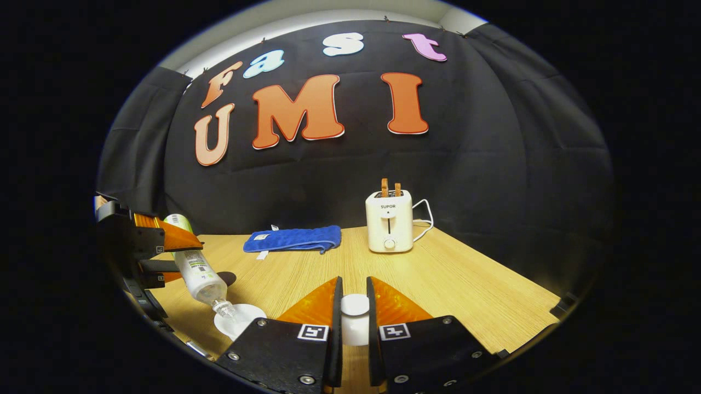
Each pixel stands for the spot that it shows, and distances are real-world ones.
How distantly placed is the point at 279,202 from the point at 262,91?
0.544 metres

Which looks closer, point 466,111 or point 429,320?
point 429,320

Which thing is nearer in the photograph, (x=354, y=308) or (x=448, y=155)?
(x=354, y=308)

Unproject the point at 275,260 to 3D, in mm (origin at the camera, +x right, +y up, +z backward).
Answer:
(-210, -186, -427)

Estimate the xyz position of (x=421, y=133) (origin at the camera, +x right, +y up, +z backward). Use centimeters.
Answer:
(25.5, 28.1, -56.1)

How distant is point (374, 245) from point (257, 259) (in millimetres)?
335

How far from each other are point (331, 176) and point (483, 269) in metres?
0.552

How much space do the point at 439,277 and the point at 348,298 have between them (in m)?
0.250

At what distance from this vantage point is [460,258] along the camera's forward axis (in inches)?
12.78

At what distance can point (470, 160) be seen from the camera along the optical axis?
0.541 metres

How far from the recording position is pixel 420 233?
1.700 ft

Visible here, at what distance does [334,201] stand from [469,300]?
0.538 m

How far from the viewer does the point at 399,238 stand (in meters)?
0.403

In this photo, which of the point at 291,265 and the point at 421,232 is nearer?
the point at 291,265

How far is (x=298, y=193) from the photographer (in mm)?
625

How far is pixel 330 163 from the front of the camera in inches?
23.50

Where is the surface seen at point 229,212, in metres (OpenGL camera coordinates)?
(-0.539, -0.054, -0.641)

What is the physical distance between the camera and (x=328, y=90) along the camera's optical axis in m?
0.527

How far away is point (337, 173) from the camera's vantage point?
0.606m

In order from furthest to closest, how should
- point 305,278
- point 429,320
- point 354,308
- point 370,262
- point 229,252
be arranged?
point 229,252 > point 370,262 > point 305,278 > point 354,308 > point 429,320

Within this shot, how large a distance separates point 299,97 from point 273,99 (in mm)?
113

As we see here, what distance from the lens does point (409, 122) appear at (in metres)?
0.551

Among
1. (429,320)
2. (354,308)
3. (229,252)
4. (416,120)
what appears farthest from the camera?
(416,120)
